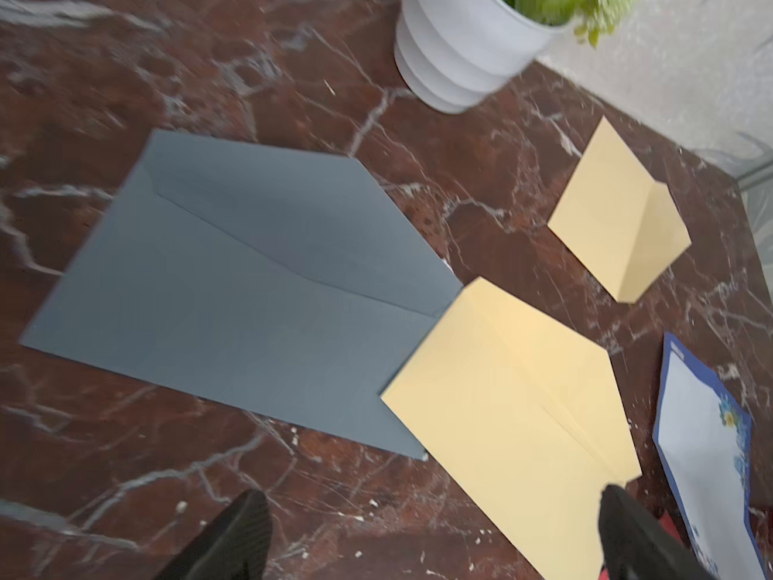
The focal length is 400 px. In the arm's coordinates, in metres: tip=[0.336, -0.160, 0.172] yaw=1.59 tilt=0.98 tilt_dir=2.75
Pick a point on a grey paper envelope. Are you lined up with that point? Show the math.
Grey paper envelope: pixel (255, 285)
Going straight down, the gripper lands at: (289, 481)
Gap right in the image ≈ -0.035 m
Gap up in the image ≈ 0.102 m
Image right, in the arm's axes = (cos(yaw), sin(yaw)) = (cos(1.59), sin(1.59)) = (-0.019, 1.000)
Image up, in the arm's axes = (-sin(yaw), cos(yaw)) = (-1.000, -0.019)
Move = gap right × image right + gap up × image up = -0.035 × (-0.019, 1.000) + 0.102 × (-1.000, -0.019) = (-0.101, -0.037) m
New position = tip + move = (0.336, -0.160) + (-0.101, -0.037) = (0.235, -0.197) m
Length of the move = √((-0.101)² + (-0.037)²) = 0.108 m
Lined up (within 0.02 m)? 0.108 ≥ 0.02, so no
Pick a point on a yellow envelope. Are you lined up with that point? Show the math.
Yellow envelope: pixel (505, 395)
Going straight down, the gripper lands at: (289, 481)
Gap right in the image ≈ 0.157 m
Gap up in the image ≈ 0.054 m
Image right, in the arm's axes = (cos(yaw), sin(yaw)) = (cos(1.59), sin(1.59)) = (-0.019, 1.000)
Image up, in the arm's axes = (-sin(yaw), cos(yaw)) = (-1.000, -0.019)
Move = gap right × image right + gap up × image up = 0.157 × (-0.019, 1.000) + 0.054 × (-1.000, -0.019) = (-0.057, 0.156) m
New position = tip + move = (0.336, -0.160) + (-0.057, 0.156) = (0.279, -0.004) m
Length of the move = √((-0.057)² + 0.156²) = 0.166 m
Lined up (within 0.02 m)? 0.166 ≥ 0.02, so no
